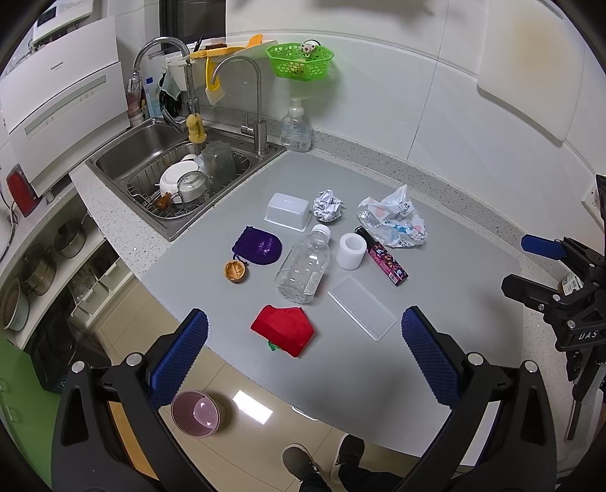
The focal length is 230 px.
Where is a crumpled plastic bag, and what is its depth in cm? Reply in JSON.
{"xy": [394, 218], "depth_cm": 41.3}
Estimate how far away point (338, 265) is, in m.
0.379
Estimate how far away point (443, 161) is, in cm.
44.9
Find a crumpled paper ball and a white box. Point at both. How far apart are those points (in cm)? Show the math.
Crumpled paper ball: at (328, 206), depth ≈ 40.5 cm
White box: at (288, 211), depth ≈ 40.4 cm
Gap across the image ≈ 7.1 cm
Depth gap = 40.5 - 40.4 = 0.1 cm
Distance = √(gap across the image² + depth gap²) = √(7.1² + 0.1²) = 7.1 cm
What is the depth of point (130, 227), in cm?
40.1
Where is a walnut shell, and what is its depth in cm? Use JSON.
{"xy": [236, 270], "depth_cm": 35.4}
